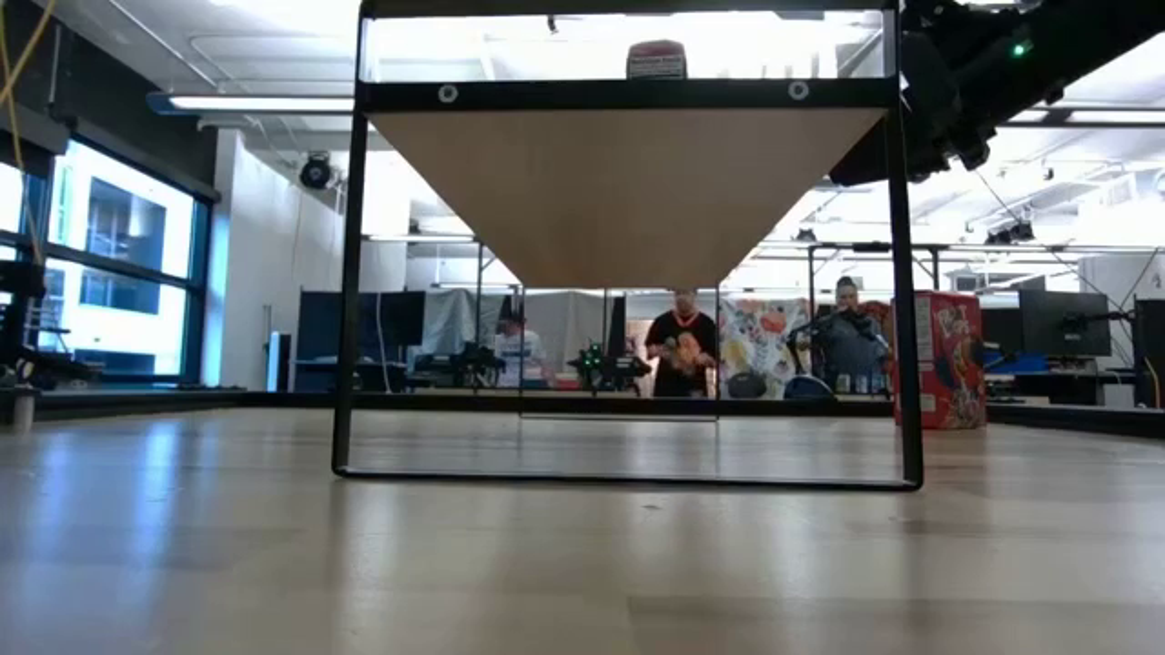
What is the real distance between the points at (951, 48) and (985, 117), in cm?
5.4
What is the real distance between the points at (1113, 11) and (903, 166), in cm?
14.3
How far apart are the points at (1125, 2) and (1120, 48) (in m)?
0.028
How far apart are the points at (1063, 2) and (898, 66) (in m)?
0.111
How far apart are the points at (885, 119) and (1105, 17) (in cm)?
12.6
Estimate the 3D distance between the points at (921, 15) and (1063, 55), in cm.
8.9
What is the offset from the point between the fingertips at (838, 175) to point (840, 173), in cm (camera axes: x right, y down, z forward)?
-0.6, 0.3, -1.7
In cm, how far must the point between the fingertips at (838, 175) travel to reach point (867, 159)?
3.6
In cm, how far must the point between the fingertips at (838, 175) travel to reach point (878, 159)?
4.4
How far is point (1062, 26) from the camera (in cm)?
36.9
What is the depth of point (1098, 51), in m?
0.369
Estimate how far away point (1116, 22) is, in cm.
35.7
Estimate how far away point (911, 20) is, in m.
0.426
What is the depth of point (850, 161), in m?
0.457
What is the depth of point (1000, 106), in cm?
40.0
